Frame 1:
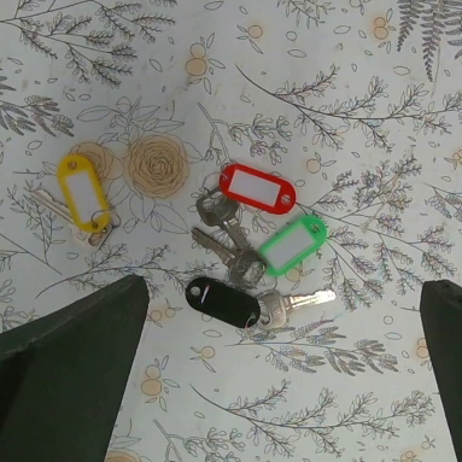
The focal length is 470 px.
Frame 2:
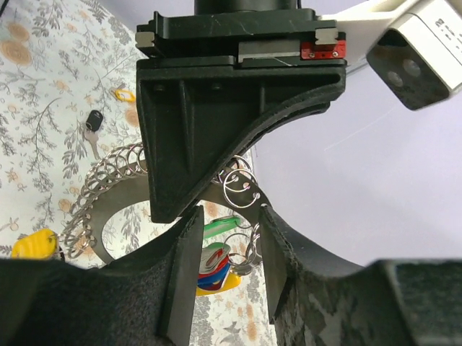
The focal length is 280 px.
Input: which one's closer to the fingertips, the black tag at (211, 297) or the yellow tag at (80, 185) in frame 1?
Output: black tag
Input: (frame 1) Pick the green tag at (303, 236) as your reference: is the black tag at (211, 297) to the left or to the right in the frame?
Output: left
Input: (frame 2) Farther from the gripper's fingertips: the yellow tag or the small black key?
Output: small black key
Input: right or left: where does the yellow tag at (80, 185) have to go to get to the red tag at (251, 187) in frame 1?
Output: right
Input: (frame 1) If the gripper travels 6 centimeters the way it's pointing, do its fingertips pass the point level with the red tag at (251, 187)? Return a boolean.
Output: False
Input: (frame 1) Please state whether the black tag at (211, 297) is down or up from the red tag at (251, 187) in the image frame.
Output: down
